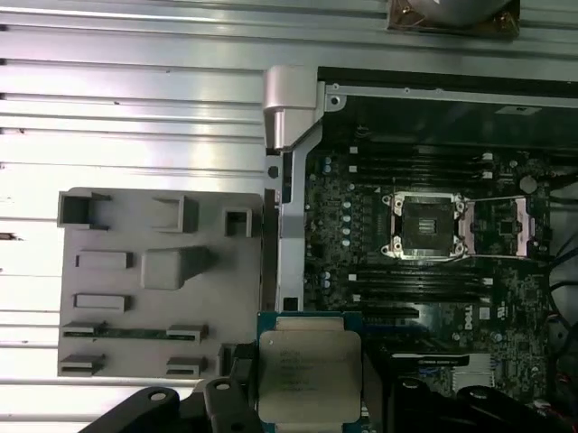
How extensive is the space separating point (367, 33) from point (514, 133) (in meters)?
0.203

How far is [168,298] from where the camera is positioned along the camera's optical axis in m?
0.395

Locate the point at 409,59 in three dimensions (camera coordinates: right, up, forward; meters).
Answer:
(0.144, 0.193, 0.425)

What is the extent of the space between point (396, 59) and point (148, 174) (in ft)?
1.052

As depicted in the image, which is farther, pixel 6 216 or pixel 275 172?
pixel 6 216

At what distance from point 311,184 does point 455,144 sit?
0.551ft

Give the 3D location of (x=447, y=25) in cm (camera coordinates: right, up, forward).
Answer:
(18.8, 23.2, 42.0)

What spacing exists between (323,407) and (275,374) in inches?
0.92

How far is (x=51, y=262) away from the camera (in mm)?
397

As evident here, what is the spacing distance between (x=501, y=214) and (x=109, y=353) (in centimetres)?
46.4

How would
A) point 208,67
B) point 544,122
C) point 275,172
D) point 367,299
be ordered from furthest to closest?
point 208,67 → point 367,299 → point 544,122 → point 275,172

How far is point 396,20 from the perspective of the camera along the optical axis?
41.8 centimetres

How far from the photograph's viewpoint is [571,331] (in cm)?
38.8

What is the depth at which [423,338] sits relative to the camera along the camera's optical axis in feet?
1.182

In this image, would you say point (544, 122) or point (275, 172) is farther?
point (544, 122)

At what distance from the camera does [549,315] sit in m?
0.391

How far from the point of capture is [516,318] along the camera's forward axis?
15.60 inches

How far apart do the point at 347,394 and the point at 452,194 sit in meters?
0.315

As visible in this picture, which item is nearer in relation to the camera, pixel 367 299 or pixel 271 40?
pixel 367 299

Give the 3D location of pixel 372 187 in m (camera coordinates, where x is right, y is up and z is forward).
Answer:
(0.092, 0.037, 0.395)

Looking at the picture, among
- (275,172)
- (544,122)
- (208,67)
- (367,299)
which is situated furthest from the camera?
(208,67)

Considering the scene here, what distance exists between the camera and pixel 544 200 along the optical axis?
403mm

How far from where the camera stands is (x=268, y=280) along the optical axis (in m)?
0.391
